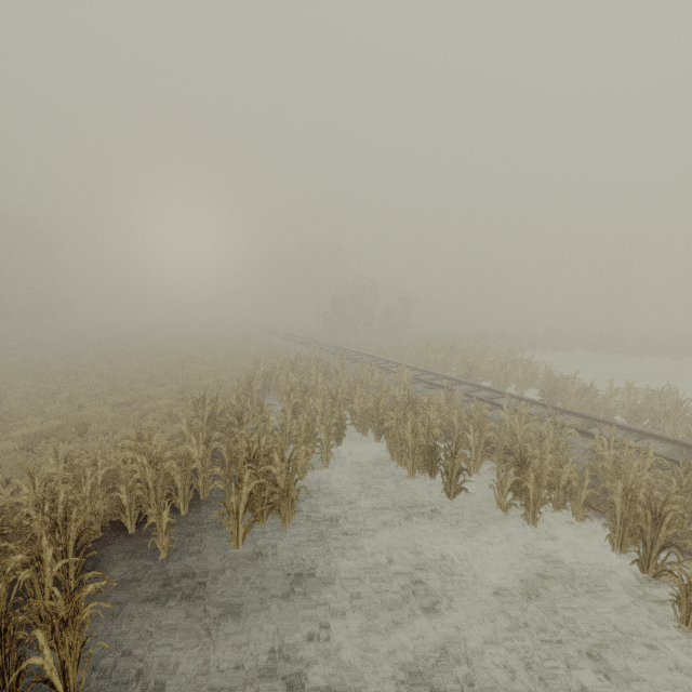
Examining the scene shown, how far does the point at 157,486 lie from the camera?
757cm

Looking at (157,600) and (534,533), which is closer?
(157,600)

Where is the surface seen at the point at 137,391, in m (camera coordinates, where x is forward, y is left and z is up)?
(16.83, 10.12, -2.23)

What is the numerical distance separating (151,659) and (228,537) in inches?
95.5

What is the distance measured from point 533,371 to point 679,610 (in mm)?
14832

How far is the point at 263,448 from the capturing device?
27.6 feet

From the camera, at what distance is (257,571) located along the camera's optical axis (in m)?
6.31

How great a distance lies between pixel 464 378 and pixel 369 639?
1510 cm

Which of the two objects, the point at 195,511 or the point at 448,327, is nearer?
the point at 195,511

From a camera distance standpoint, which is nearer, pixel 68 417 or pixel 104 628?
pixel 104 628

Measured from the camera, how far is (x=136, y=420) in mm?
12367

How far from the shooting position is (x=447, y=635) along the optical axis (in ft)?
17.1

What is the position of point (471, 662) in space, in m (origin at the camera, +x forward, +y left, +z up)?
(4.83, -1.76, -4.42)

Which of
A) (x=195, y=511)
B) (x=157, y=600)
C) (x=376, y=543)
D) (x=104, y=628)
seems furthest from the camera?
(x=195, y=511)

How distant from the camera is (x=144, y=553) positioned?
6.68 metres

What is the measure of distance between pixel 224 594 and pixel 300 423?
4.87 meters

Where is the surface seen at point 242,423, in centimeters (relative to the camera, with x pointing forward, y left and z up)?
(976, 291, -218)

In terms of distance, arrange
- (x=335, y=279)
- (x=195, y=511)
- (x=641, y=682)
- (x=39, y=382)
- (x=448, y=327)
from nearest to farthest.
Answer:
(x=641, y=682)
(x=195, y=511)
(x=39, y=382)
(x=448, y=327)
(x=335, y=279)
